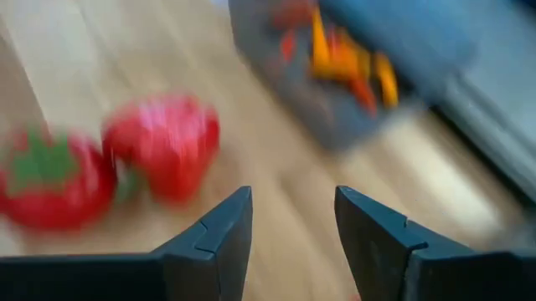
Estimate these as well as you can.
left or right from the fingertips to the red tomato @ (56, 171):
Left.
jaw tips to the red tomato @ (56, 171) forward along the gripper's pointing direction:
0.04 m.
